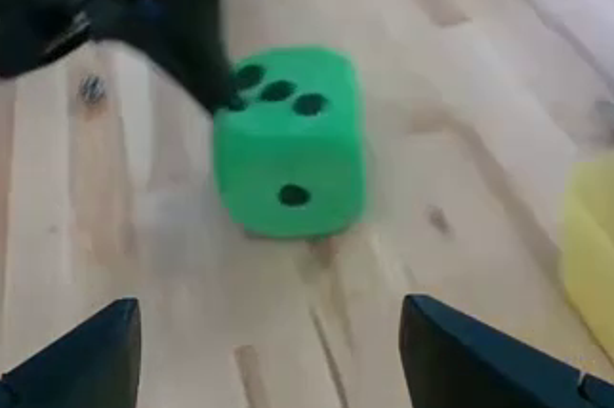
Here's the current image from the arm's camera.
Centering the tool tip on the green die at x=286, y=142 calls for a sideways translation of 1.9 centimeters right.
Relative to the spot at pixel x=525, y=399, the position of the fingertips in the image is higher.
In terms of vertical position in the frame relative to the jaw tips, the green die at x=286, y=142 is further up.
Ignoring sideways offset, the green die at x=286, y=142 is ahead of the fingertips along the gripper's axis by 20.3 centimeters.
